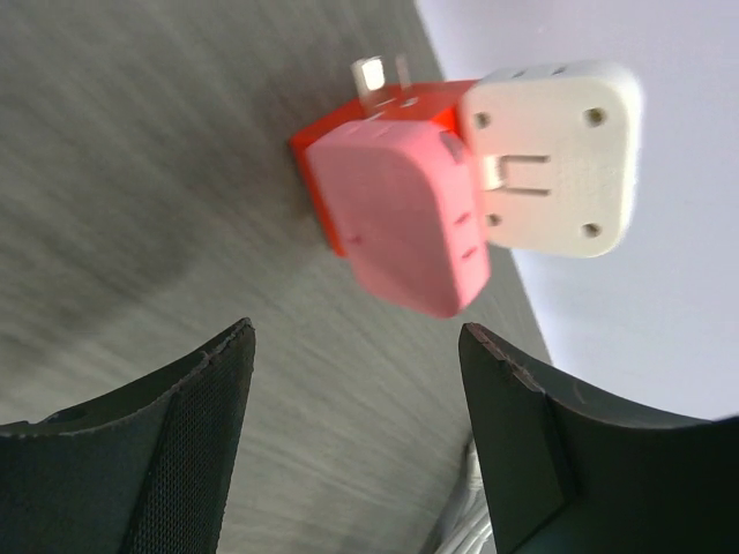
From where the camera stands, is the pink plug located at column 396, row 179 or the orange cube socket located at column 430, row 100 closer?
the pink plug
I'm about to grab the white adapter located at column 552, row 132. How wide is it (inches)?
roughly 2.0 inches
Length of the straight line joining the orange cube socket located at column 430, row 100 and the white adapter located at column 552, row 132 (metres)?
roughly 0.046 metres
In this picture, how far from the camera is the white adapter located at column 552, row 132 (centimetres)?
roughly 14.1 centimetres
